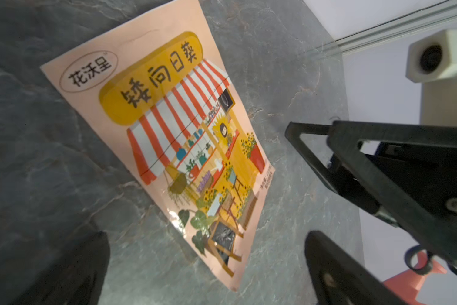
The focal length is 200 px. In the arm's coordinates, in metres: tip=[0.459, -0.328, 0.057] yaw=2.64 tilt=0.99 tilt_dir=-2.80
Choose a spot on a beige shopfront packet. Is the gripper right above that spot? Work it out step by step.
Beige shopfront packet: at (144, 80)
Spot straight below the gripper: (159, 229)
Gap right in the image ≈ -0.017 m
Gap up in the image ≈ 0.079 m
Image right, in the arm's axes = (cos(yaw), sin(yaw)) = (cos(2.64), sin(2.64)) = (-0.877, 0.481)
Image up, in the arm's axes = (-sin(yaw), cos(yaw)) = (-0.481, -0.877)
Move = gap right · image right + gap up · image up = -0.017 · (-0.877, 0.481) + 0.079 · (-0.481, -0.877) = (-0.023, -0.077) m
Goal = tip + move = (0.459, -0.328) + (-0.023, -0.077) = (0.436, -0.405) m
Distance to move = √((-0.023)² + (-0.077)²) = 0.080 m
Lined up (within 0.02 m)? 0.080 ≥ 0.02, so no
